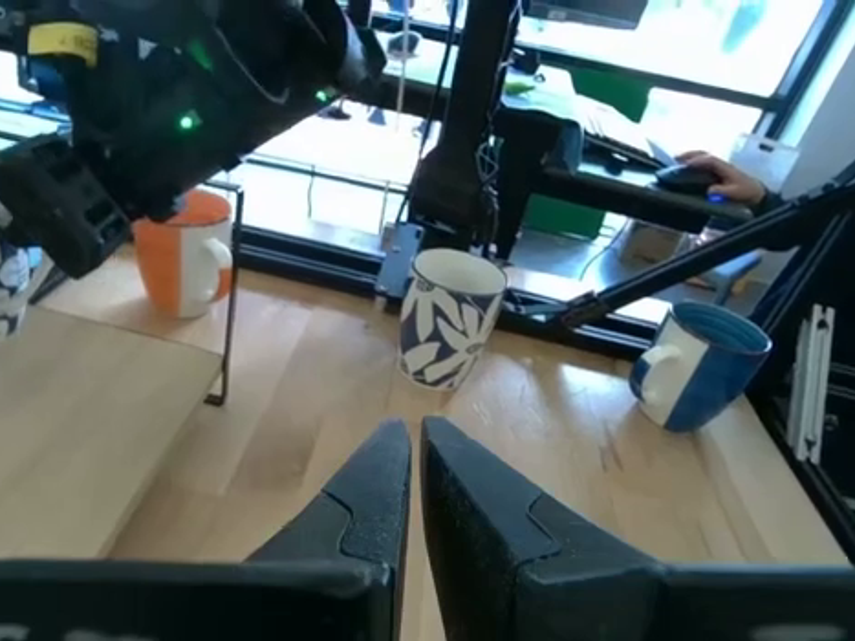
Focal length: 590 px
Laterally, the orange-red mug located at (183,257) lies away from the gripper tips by 15.9 cm left.
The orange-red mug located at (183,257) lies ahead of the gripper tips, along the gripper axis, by 40.6 cm.
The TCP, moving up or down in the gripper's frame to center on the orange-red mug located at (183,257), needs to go 5.5 cm down.
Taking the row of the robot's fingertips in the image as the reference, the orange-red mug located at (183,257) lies above it.
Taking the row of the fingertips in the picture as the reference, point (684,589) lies below it.
